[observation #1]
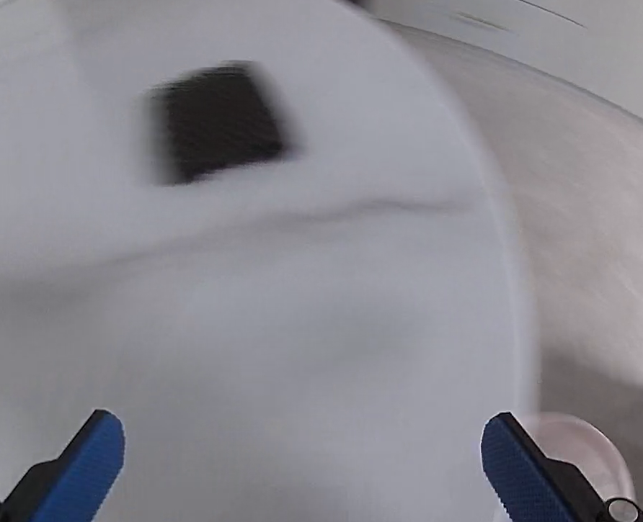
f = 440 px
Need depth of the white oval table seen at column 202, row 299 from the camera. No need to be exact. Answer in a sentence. The picture puts the white oval table seen at column 202, row 299 at a depth of 11 inches.
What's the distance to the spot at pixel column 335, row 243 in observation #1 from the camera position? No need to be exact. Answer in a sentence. The spot at pixel column 335, row 243 in observation #1 sits 12 inches from the camera.
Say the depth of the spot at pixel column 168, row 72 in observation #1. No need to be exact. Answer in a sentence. The camera sees the spot at pixel column 168, row 72 in observation #1 at a depth of 16 inches.
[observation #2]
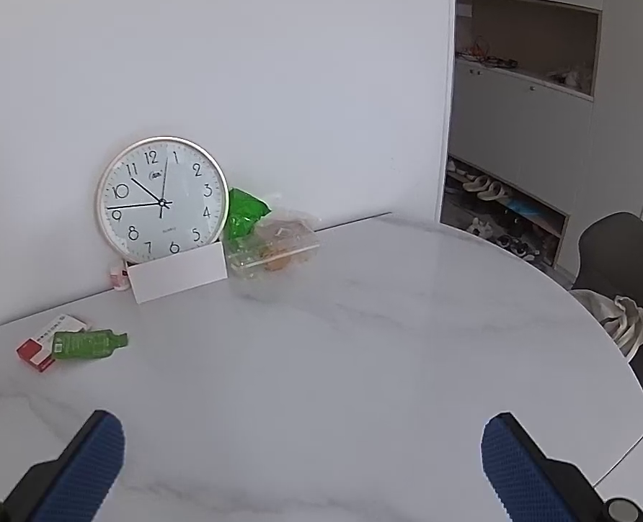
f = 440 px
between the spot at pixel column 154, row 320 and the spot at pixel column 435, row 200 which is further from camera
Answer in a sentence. From the camera's viewpoint, the farther of the spot at pixel column 154, row 320 and the spot at pixel column 435, row 200 is the spot at pixel column 435, row 200.
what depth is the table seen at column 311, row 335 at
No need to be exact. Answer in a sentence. The distance from the camera to the table seen at column 311, row 335 is 29 inches.
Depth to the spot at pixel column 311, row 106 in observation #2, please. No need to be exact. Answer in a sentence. The spot at pixel column 311, row 106 in observation #2 is at a depth of 35 inches.
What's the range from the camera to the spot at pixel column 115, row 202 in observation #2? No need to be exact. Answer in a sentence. From where the picture was taken, the spot at pixel column 115, row 202 in observation #2 is about 30 inches away.
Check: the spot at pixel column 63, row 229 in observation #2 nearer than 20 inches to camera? no
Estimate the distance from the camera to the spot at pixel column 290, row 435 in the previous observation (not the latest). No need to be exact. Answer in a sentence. The picture puts the spot at pixel column 290, row 435 in the previous observation (not the latest) at a depth of 9 inches.
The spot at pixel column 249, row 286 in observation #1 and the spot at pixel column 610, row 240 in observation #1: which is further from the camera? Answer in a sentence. Of the spot at pixel column 249, row 286 in observation #1 and the spot at pixel column 610, row 240 in observation #1, the more remote from the camera is the spot at pixel column 610, row 240 in observation #1.
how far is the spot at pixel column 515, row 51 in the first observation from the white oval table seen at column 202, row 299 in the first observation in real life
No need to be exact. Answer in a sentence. In the real scene, the white oval table seen at column 202, row 299 in the first observation and the spot at pixel column 515, row 51 in the first observation are separated by 76 inches, point to point.
